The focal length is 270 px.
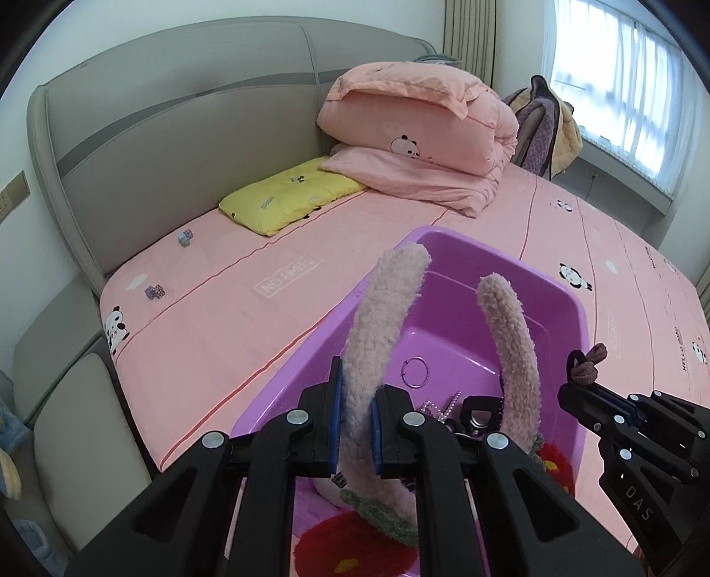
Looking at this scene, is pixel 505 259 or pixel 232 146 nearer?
pixel 505 259

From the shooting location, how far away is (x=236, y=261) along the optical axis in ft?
1.854

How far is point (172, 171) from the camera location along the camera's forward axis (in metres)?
0.556

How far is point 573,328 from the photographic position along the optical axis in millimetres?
248

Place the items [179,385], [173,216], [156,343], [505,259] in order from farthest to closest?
[173,216], [156,343], [179,385], [505,259]

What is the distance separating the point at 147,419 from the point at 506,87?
2520 millimetres

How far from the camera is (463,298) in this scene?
377mm

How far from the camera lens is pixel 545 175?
122.6 cm

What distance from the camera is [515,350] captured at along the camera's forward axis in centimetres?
15.4

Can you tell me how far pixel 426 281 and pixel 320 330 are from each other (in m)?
0.223

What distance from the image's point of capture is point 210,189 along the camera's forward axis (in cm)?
68.3

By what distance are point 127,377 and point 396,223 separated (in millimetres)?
717

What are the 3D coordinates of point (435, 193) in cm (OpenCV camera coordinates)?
(23.9, -31.0, 75.5)

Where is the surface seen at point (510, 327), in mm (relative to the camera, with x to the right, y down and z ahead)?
(99, 20, 154)

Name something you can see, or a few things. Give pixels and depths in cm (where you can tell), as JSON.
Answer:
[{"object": "fluffy pink headband", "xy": [381, 337], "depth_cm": 11.2}, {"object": "yellow pillow", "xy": [289, 195], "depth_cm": 70.5}, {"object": "folded pink duvet", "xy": [422, 119], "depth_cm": 63.4}, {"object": "thin metal ring", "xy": [415, 372]}, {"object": "black clip", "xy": [479, 410], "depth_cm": 33.0}, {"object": "purple tub", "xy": [572, 306], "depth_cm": 26.4}]

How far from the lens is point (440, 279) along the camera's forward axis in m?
0.380

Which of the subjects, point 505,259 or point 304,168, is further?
point 304,168

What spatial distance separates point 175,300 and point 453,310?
1.739 feet
